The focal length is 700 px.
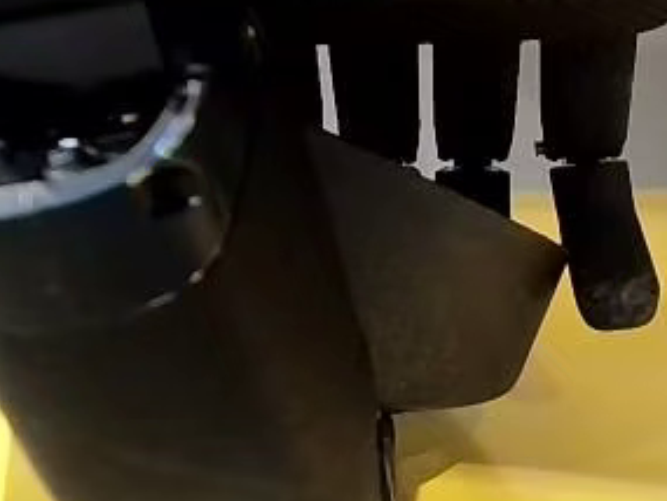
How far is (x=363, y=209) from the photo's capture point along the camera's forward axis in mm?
85

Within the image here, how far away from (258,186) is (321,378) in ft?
0.070

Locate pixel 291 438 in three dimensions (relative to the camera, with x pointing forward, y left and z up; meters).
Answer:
(0.071, 0.004, -0.018)

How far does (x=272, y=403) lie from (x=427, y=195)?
0.035 meters

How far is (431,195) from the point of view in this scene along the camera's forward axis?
0.091 metres

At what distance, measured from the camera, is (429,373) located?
103 millimetres

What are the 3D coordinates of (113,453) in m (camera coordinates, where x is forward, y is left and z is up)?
(0.067, 0.019, -0.018)

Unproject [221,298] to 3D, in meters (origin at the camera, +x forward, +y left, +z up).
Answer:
(0.062, 0.009, -0.004)

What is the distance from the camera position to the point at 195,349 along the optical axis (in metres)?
0.064

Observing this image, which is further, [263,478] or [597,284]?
[597,284]

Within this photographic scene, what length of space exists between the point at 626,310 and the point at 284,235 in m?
0.091

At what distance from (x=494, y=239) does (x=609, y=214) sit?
1.99 inches

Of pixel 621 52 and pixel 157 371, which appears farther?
pixel 621 52

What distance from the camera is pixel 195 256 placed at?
60 mm

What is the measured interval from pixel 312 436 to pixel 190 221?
2.7cm

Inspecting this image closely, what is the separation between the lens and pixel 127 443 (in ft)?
0.220

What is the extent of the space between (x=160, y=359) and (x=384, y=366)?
4.1 centimetres

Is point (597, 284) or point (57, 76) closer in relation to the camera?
point (57, 76)

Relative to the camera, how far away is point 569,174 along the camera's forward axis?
0.145 metres

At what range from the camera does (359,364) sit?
7.7 centimetres

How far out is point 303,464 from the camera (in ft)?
0.238
